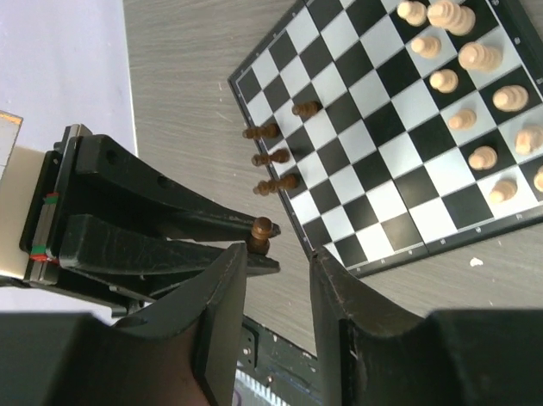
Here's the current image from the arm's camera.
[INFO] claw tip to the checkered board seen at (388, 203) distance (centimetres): 22.5
